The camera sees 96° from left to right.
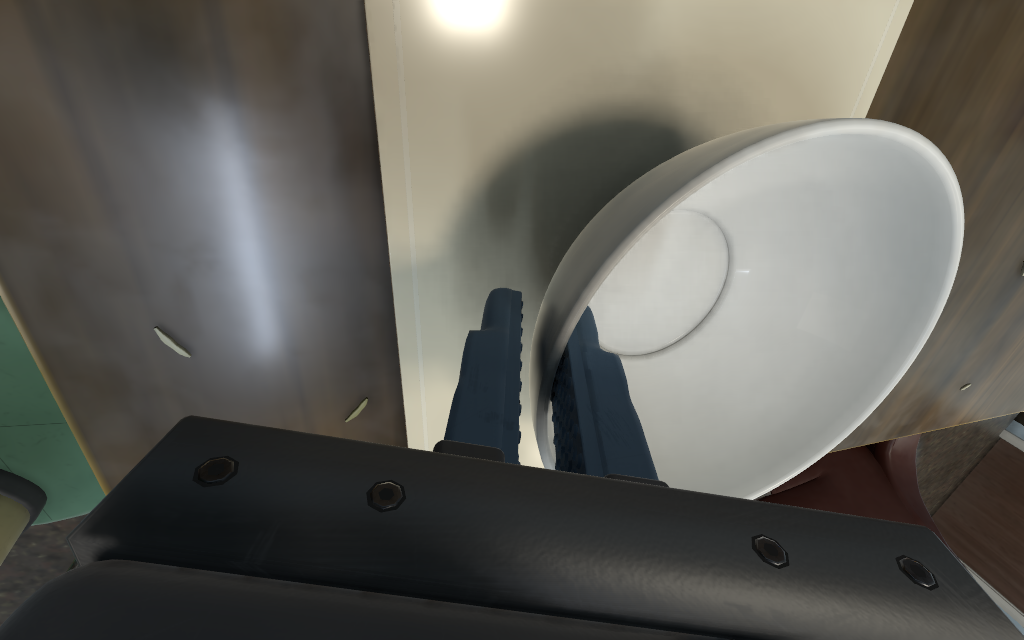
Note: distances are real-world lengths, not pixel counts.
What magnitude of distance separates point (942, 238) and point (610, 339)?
0.114 meters

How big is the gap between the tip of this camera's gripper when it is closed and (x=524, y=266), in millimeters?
48

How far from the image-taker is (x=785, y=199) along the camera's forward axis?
0.168 meters

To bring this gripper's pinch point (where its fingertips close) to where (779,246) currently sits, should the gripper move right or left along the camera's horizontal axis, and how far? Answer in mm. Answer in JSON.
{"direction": "right", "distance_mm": 100}

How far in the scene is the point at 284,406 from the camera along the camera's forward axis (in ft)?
0.662

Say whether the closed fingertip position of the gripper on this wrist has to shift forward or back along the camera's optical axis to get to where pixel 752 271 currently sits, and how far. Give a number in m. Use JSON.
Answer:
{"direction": "forward", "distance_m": 0.044}

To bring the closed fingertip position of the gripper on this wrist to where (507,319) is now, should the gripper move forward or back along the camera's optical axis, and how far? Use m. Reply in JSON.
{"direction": "back", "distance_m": 0.024}

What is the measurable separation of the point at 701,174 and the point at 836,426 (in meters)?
0.143

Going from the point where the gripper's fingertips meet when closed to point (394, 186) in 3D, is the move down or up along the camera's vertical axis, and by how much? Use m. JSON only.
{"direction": "up", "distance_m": 0.047}

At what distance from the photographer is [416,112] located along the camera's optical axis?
152 millimetres

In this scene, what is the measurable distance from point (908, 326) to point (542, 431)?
144 mm

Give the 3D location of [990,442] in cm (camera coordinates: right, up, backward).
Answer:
(265.3, -67.9, -254.2)

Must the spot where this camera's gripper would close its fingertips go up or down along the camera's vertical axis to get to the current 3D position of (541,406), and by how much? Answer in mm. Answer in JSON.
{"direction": "down", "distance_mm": 24}

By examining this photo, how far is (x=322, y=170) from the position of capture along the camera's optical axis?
159 mm

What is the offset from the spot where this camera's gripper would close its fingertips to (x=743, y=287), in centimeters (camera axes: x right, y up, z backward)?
(9.4, 1.4, -4.9)

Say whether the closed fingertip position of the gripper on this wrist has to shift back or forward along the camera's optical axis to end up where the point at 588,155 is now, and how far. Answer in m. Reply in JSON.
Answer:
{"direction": "forward", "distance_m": 0.025}

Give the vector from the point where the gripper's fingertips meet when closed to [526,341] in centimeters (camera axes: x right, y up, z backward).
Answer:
(-0.1, -1.0, -6.4)

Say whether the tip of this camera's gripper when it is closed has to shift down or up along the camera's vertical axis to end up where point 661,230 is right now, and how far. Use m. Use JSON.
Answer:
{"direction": "up", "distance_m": 0.035}

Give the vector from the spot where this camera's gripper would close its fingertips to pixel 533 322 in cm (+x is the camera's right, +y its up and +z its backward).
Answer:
(0.2, -0.1, -5.9)

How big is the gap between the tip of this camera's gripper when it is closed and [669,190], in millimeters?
62
